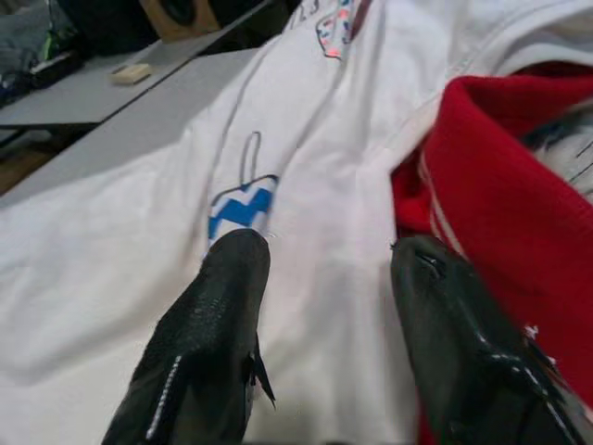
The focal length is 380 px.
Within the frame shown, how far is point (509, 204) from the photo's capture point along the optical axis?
3.57 inches

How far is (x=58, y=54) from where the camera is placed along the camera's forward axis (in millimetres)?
1084

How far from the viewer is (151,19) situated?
34.31 inches

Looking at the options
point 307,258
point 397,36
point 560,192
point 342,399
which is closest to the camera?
point 560,192

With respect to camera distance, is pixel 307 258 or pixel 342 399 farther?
pixel 307 258

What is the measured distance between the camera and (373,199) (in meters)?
0.137

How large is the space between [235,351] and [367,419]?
53mm

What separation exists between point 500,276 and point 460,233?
1.8 centimetres

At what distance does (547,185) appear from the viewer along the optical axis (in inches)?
3.12

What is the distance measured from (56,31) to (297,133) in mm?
1305

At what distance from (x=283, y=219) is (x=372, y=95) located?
0.070m

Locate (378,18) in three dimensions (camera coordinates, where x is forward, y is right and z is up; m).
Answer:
(0.186, 0.041, 0.102)

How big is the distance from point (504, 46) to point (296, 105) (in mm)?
90

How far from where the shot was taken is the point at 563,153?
0.126 meters

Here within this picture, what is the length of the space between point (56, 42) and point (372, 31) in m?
1.274

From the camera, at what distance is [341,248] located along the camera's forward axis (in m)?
0.128

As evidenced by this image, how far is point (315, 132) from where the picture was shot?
0.162 metres

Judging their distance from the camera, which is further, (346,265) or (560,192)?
(346,265)

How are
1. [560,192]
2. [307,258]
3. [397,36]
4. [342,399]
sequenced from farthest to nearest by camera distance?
[397,36] → [307,258] → [342,399] → [560,192]

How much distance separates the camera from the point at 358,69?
176mm

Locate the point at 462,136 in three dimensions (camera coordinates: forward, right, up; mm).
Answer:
(102, 45, 23)

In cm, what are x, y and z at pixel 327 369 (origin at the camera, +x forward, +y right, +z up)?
(10.9, 0.9, -4.3)

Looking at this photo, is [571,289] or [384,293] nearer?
[571,289]
